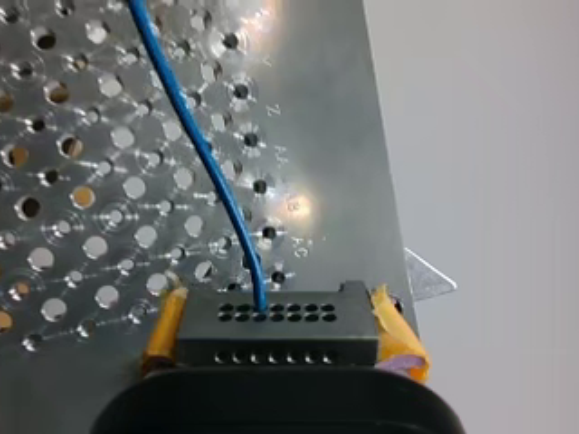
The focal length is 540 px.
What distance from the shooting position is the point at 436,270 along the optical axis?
0.926 feet

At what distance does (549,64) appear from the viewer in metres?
0.31

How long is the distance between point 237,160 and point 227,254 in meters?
0.04

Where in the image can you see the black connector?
[281, 330]

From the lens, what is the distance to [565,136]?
31.3cm

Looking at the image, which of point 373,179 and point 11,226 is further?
point 373,179

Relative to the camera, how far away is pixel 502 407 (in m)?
0.31

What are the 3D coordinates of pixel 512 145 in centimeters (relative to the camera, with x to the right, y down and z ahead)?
(12.1, -3.8, 30.2)

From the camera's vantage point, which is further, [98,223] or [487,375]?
[487,375]

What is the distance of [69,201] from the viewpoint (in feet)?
0.68

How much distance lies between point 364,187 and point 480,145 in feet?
0.28

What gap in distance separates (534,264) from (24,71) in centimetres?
27.3

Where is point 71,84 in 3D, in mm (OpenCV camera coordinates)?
(-83, -51, 207)

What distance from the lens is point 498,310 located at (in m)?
0.30

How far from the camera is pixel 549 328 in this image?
318 millimetres

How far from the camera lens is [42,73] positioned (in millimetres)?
203

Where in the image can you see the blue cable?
(194,136)

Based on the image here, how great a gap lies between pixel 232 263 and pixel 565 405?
23.2cm
